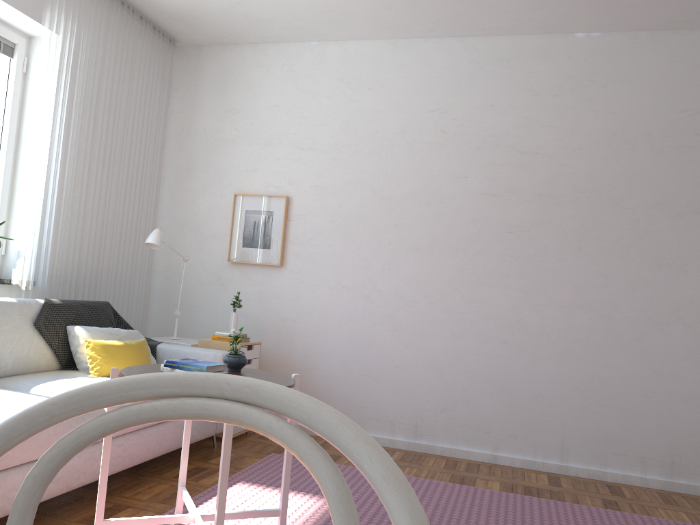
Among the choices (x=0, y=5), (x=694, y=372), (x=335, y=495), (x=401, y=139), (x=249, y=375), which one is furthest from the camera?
(x=401, y=139)

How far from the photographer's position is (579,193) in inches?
157

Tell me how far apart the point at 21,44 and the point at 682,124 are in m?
4.16

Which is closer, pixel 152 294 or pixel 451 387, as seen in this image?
pixel 451 387

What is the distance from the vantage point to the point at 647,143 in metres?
3.90

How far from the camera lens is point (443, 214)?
4223 millimetres

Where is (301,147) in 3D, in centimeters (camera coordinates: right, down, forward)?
(-37, -94, 454)

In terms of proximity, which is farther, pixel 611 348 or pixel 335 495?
pixel 611 348

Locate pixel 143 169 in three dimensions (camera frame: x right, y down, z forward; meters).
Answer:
(-1.53, -0.77, 4.48)

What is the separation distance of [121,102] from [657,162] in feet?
11.8

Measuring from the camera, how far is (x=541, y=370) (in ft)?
13.1

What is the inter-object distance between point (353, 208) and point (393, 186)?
33 cm

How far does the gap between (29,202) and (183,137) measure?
157 cm

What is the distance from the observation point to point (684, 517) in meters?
3.23

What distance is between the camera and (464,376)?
411cm

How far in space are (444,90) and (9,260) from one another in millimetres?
3063

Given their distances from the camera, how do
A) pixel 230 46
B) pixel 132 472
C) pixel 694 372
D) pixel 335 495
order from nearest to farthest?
1. pixel 335 495
2. pixel 132 472
3. pixel 694 372
4. pixel 230 46

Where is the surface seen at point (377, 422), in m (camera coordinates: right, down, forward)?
(0.19, 1.05, 4.25)

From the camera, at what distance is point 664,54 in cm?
391

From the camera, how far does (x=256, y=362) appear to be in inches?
166

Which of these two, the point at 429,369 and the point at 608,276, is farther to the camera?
the point at 429,369

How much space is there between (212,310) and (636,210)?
3071 millimetres

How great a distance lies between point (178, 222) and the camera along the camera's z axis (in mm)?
4783
